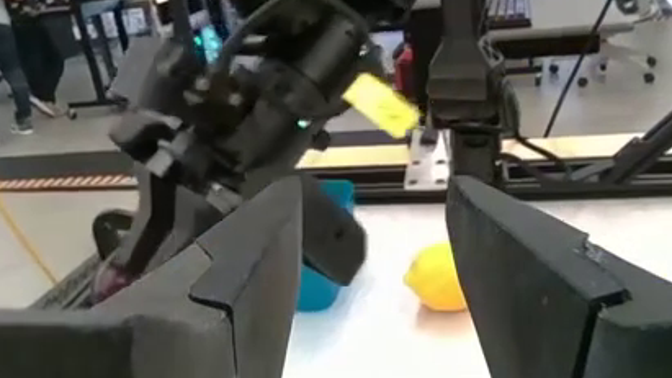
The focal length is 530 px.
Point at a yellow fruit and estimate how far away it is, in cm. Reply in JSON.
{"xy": [430, 279], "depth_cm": 41.8}
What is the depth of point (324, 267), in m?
0.227
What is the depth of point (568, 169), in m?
0.589
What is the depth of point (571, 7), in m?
1.189
